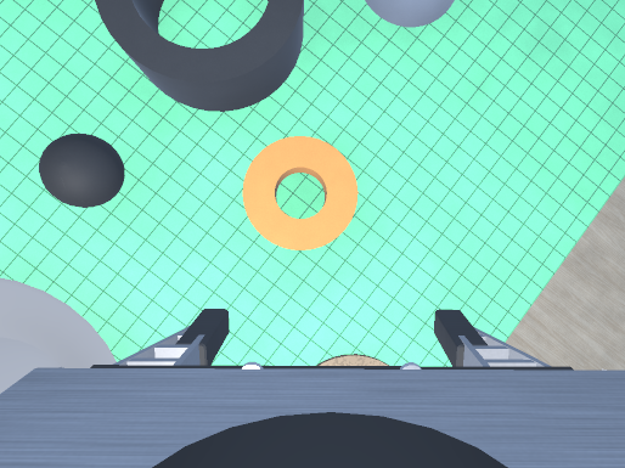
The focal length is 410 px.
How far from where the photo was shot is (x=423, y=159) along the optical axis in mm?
275

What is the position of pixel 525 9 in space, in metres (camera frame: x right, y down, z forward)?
(0.150, -0.158, 0.281)

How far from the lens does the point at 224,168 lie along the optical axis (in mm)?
270

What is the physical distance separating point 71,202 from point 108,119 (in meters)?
0.06

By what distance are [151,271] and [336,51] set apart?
0.620ft

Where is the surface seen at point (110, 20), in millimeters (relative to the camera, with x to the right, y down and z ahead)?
(-107, -114, 222)

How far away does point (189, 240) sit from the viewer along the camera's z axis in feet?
0.88

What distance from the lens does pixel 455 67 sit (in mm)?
278

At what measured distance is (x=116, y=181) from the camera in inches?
9.53

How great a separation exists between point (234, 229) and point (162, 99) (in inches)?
3.79

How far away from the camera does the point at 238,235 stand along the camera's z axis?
10.59 inches

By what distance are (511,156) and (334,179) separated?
0.13m

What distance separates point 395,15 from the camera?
0.875 feet

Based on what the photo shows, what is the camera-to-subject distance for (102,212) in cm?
26.6
